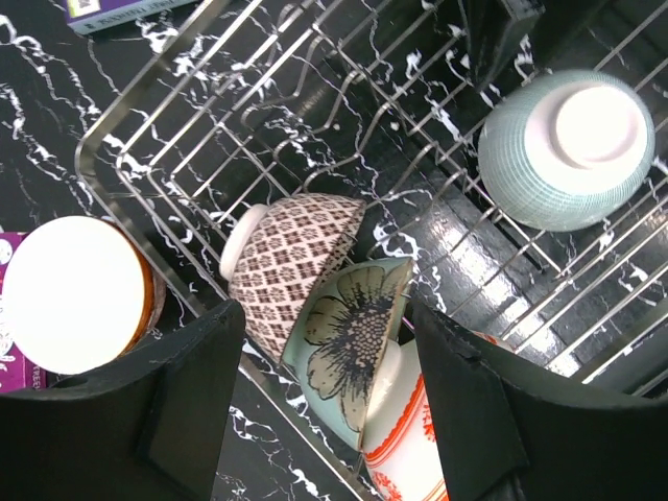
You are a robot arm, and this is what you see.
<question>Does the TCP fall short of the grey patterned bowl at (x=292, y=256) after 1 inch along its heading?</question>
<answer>Yes</answer>
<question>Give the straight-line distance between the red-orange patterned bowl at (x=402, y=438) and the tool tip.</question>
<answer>The Euclidean distance from the gripper fingertips to the red-orange patterned bowl at (x=402, y=438) is 0.092 metres.</answer>
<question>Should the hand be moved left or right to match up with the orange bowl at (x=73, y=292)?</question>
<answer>Horizontally, the orange bowl at (x=73, y=292) is offset from the gripper to the left.</answer>
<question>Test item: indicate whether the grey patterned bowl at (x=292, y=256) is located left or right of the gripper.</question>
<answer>In this image, the grey patterned bowl at (x=292, y=256) sits on the gripper's left.</answer>
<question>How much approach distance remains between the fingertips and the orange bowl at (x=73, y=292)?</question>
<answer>The forward distance from the fingertips along the approach axis to the orange bowl at (x=73, y=292) is 0.088 metres.</answer>
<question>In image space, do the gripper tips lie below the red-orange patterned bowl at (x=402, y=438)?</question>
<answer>No.</answer>
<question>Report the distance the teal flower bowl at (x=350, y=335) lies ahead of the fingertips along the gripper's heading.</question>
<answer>The forward distance from the fingertips along the approach axis to the teal flower bowl at (x=350, y=335) is 0.020 metres.</answer>
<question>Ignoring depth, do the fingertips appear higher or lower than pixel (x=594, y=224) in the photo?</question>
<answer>The fingertips are lower in the photo.</answer>
